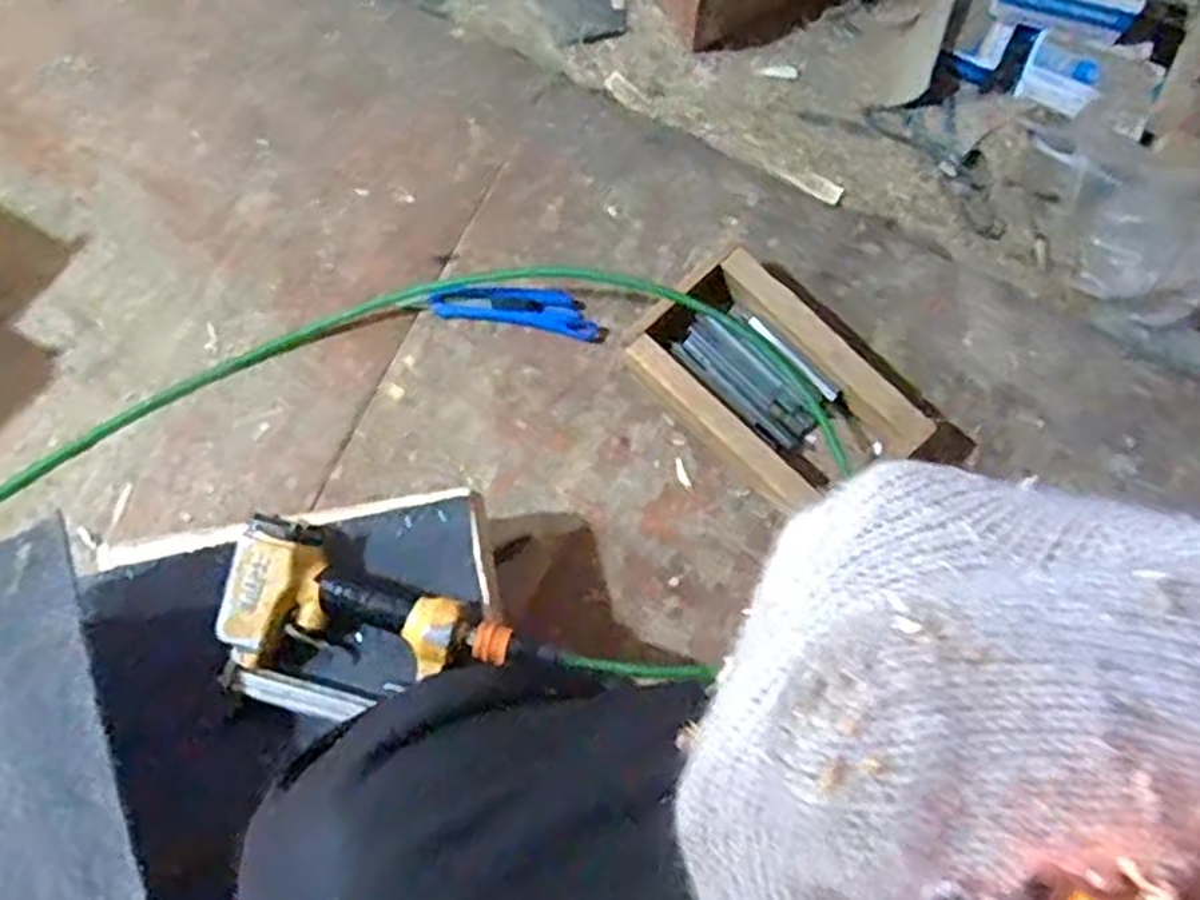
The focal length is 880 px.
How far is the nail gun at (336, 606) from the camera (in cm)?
62.3
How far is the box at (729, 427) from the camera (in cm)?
76.4
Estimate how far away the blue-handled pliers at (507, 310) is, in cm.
80.5
